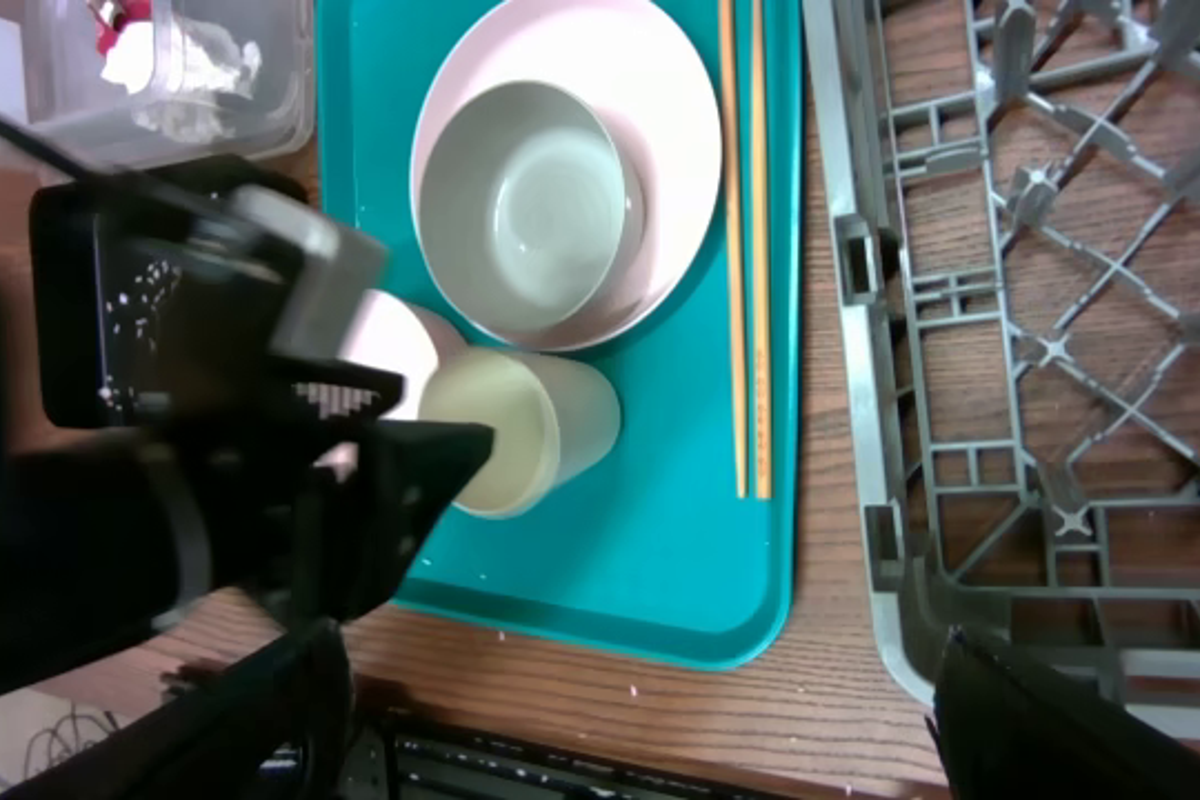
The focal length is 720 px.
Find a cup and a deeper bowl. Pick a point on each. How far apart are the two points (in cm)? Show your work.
Cup: pixel (536, 396), depth ≈ 31.1 cm
Deeper bowl: pixel (530, 210), depth ≈ 39.1 cm
Difference across the image ≈ 10.2 cm
Depth difference = 39.1 − 31.1 = 8.0 cm
Total distance = √(difference across the image² + depth difference²) = √(10.2² + 8.0²) = 13.0 cm
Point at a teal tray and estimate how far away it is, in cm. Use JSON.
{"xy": [638, 567], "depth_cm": 38.8}
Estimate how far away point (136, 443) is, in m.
0.201
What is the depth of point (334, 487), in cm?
22.2
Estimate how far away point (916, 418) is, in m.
0.314
